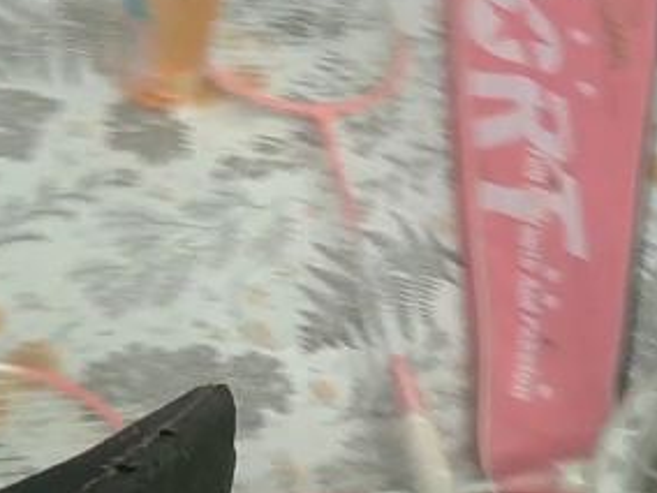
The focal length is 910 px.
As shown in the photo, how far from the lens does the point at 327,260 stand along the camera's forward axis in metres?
0.665

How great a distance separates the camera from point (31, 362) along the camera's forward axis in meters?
0.566

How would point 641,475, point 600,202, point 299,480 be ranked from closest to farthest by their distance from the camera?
point 641,475 < point 299,480 < point 600,202

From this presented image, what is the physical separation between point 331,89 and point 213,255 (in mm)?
189

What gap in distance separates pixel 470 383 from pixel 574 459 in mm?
93

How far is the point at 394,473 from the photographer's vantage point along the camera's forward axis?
1.963ft

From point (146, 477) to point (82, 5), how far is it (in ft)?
2.139

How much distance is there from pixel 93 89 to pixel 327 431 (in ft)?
0.969

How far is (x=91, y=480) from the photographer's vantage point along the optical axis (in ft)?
0.336

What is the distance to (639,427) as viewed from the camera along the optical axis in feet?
0.617

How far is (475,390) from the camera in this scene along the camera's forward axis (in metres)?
0.640

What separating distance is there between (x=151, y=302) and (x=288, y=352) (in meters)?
0.095

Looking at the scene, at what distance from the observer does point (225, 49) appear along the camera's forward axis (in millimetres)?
729

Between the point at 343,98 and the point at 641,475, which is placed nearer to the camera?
the point at 641,475

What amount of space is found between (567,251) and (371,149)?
0.585 ft

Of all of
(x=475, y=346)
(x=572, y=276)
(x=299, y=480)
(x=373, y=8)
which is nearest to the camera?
(x=299, y=480)

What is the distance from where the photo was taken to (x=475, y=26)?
802 millimetres

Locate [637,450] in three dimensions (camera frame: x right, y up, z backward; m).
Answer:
(0.067, -0.044, -0.187)

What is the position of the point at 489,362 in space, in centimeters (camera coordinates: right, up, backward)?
(11.7, -8.4, -64.2)

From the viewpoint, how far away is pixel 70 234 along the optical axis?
615 millimetres

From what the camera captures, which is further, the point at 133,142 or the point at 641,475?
the point at 133,142

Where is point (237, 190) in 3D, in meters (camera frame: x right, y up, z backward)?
(-0.064, 0.039, -0.670)

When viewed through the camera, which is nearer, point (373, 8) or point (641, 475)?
point (641, 475)
